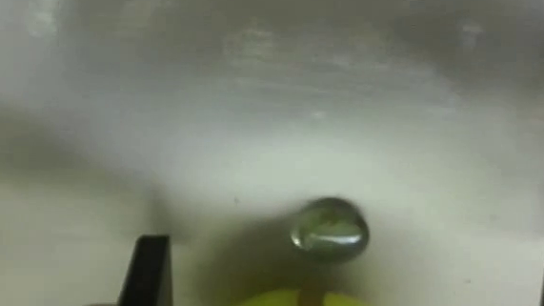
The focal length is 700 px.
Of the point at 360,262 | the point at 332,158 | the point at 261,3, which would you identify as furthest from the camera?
the point at 360,262

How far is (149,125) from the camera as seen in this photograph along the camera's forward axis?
0.491ft

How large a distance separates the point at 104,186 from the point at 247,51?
48mm

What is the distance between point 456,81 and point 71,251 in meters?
0.099

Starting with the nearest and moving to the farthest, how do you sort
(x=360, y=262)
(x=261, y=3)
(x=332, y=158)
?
1. (x=261, y=3)
2. (x=332, y=158)
3. (x=360, y=262)

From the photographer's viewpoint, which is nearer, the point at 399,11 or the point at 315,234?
the point at 399,11

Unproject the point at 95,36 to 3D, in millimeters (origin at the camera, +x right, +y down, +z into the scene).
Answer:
(-35, -23, 136)

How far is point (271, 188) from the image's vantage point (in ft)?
0.535

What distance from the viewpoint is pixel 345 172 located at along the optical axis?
161mm

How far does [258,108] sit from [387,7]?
0.033m

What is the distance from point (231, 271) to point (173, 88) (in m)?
0.057

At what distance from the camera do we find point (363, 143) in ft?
0.513

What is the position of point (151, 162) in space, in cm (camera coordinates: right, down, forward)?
(-2.7, 0.2, 15.6)

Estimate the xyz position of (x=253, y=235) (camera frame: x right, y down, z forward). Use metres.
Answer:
(-0.005, 0.020, 0.172)

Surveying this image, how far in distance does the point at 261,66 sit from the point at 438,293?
86 mm

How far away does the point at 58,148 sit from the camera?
0.497 ft

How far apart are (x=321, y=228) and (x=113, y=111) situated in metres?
0.058

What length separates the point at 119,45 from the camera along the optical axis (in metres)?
0.137

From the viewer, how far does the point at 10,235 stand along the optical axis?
167 millimetres

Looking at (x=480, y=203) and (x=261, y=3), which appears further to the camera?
(x=480, y=203)

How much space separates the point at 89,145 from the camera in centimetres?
15.2

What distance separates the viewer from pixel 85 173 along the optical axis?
15.7 centimetres

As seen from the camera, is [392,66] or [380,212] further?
[380,212]
